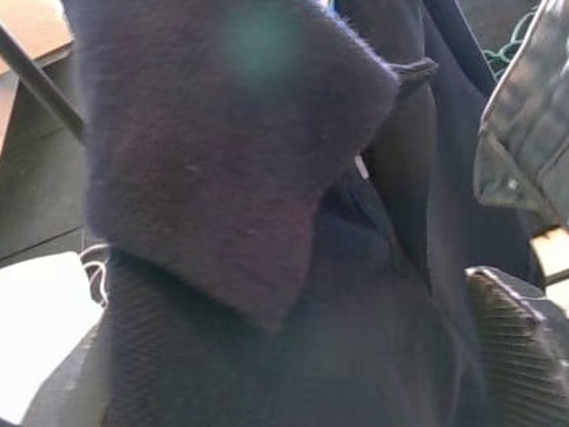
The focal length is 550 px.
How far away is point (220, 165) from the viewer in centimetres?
7.2

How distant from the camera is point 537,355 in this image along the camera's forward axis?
3.14 inches

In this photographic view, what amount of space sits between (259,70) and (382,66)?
0.021 metres

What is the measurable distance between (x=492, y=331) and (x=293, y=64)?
58mm

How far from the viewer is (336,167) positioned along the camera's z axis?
83 millimetres

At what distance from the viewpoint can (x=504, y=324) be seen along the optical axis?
9.2 cm

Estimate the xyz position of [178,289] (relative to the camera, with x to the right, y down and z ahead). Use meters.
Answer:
(-0.013, 0.010, 0.070)

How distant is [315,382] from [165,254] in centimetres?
3.2

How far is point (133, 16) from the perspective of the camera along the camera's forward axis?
0.069m

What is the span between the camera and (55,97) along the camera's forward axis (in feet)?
1.504

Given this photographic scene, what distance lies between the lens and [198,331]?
70mm

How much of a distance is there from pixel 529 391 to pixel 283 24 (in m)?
0.064

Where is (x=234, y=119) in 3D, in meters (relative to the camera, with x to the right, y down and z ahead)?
(-0.006, -0.012, 0.073)

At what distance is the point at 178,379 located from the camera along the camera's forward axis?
6.8 cm

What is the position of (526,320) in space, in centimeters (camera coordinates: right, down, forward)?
(3.8, 1.7, 8.5)

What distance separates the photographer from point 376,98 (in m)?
0.082

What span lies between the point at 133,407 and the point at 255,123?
0.040m
